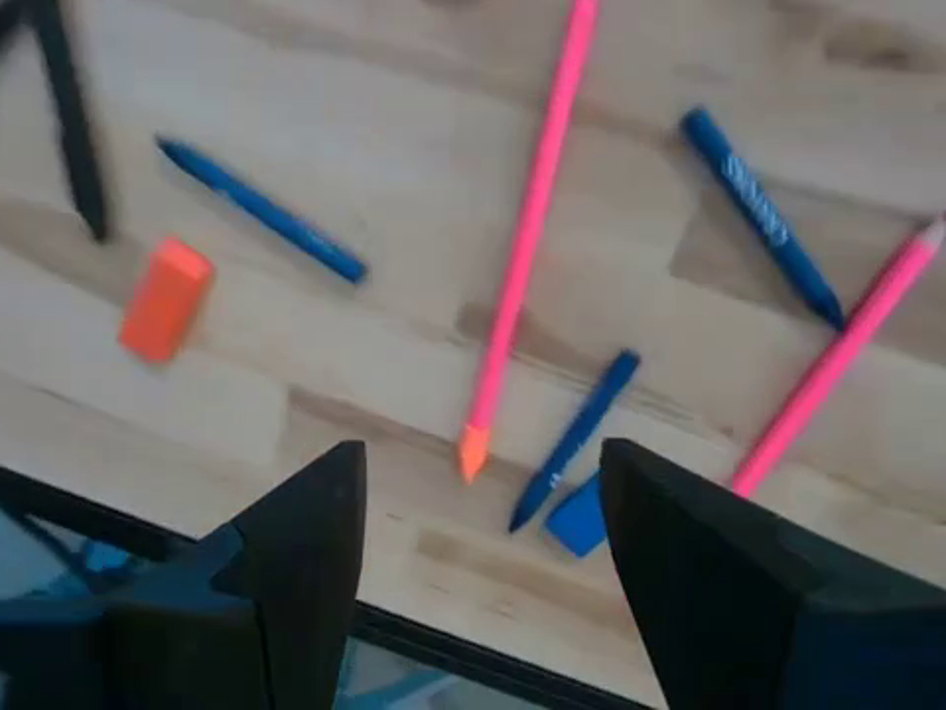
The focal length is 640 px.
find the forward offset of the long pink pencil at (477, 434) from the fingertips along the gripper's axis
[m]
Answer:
0.123 m.
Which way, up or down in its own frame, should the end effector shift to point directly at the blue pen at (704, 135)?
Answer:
Up.
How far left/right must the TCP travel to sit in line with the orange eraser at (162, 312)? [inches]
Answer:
4.6 in to the left.
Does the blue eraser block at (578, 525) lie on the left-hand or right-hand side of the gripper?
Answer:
Right.
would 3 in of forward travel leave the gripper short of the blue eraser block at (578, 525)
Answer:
Yes.
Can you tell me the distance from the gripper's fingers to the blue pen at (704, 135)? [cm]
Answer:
14.4 cm.
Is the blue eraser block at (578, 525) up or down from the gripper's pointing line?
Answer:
Down.
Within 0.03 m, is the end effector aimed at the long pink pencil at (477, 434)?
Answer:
No.
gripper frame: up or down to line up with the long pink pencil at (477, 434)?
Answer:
Down.
